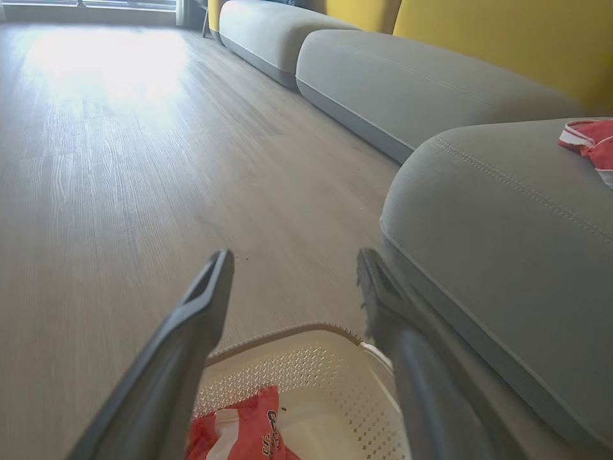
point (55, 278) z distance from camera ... 62.0 centimeters
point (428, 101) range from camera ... 100.0 centimeters
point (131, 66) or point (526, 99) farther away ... Point (131, 66)
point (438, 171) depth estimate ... 55.1 centimeters
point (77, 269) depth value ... 64.5 centimeters
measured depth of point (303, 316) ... 63.3 centimeters
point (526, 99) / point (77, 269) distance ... 124.1 centimeters
